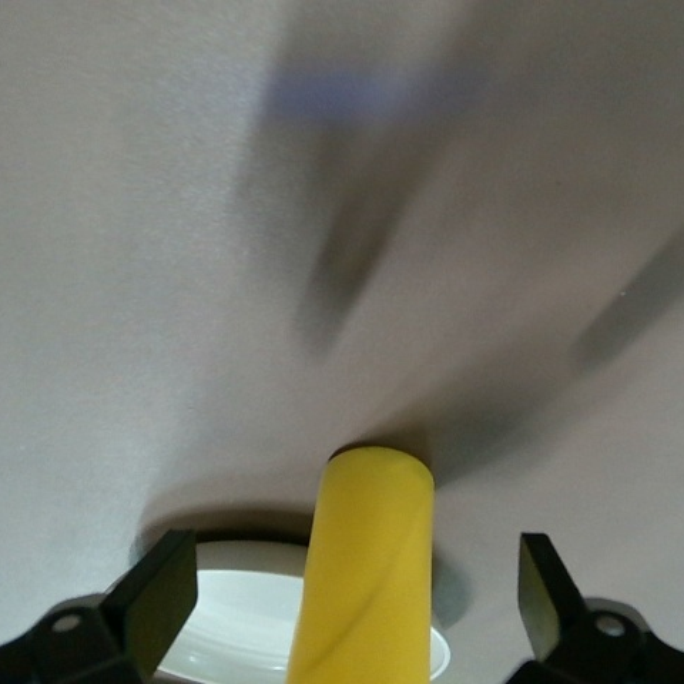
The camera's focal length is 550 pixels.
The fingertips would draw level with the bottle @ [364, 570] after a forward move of 0.018 metres.
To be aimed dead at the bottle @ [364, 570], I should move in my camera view down.
